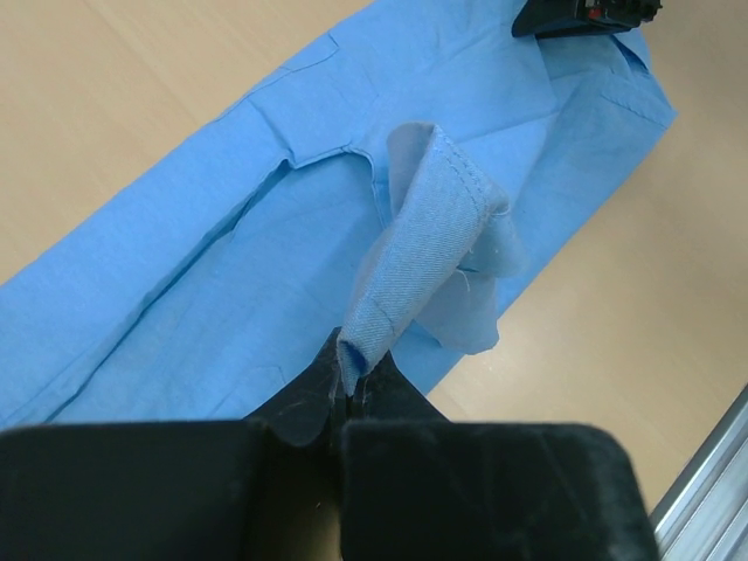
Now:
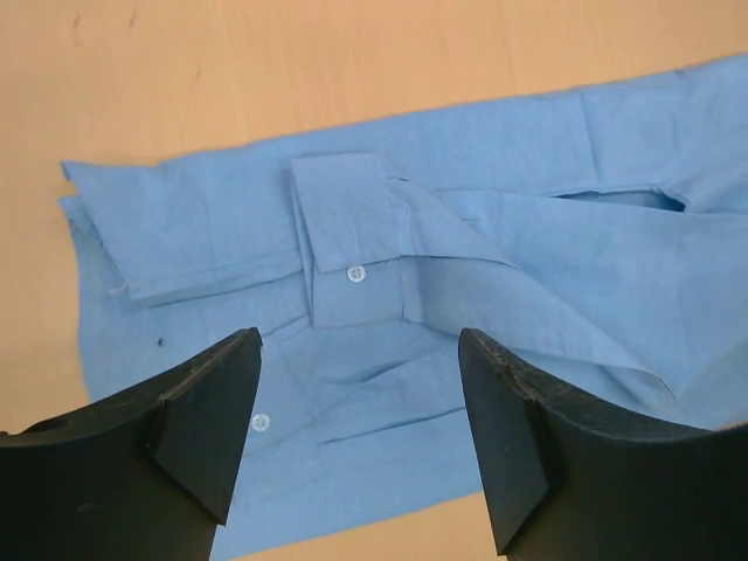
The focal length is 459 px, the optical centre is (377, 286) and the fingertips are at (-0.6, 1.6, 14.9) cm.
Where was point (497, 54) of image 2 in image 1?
[166, 107]
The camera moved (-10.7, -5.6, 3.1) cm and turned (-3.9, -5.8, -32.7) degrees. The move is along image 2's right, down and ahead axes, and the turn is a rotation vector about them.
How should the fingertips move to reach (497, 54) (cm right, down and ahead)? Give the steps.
Match in image 1: (166, 107)
Lens distortion: small
Without the rotation = (166, 107) rotated by (3.9, 5.8, 32.7) degrees = (349, 2)
Shift in x = 349 − 497 = -148 px
Pixels from centre = 349 − 377 = -28 px
Depth = (focal length × move right − pixels from centre × move ahead) ÷ shift = (459 × (-10.7) − (-28) × 3.1) ÷ (-148) = (-4911.3 − (-86.8)) ÷ (-148) = -4824.5 ÷ (-148) = 32.6 cm
Right of the camera ≈ 8.6 cm
Down from the camera ≈ -16.7 cm
Offset = (right, down, depth) − fingertips = (8.6, -16.7, 32.6) − (-0.6, 1.6, 14.9) = (9.2, -18.3, 17.7) cm
Between the fingers? no
